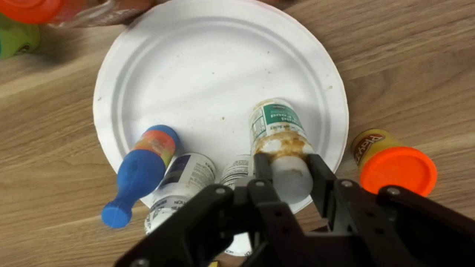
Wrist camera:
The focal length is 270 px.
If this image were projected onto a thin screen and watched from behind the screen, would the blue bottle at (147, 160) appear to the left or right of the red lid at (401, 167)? right
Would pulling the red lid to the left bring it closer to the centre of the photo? yes
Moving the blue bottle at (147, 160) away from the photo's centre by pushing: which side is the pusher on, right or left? right
